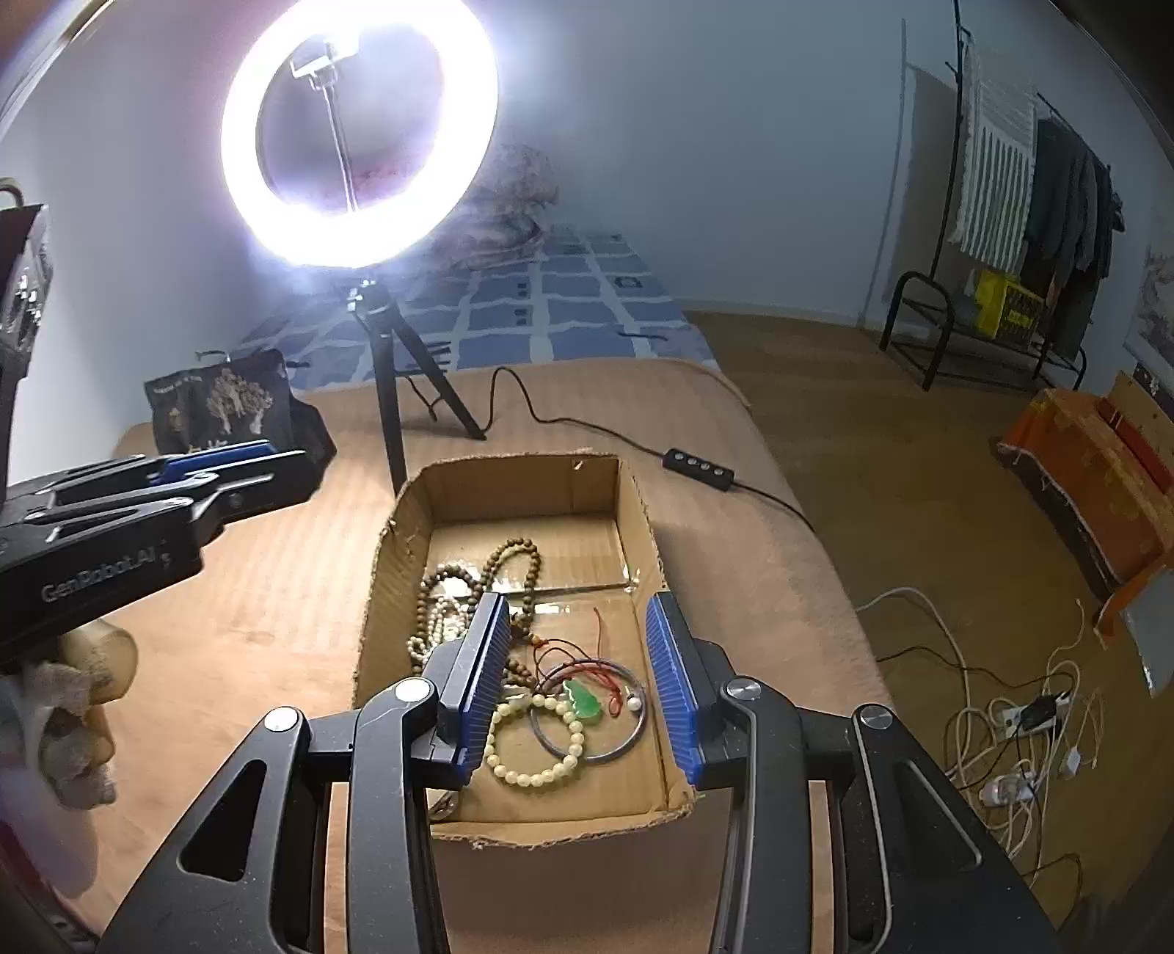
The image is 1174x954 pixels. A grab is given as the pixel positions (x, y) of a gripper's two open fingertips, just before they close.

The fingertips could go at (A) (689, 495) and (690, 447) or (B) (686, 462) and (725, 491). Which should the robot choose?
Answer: A

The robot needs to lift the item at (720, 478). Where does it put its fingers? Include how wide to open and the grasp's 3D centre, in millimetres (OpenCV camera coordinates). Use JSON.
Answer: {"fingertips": [[688, 494], [719, 459]], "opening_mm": 65, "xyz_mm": [121, -12, 421]}

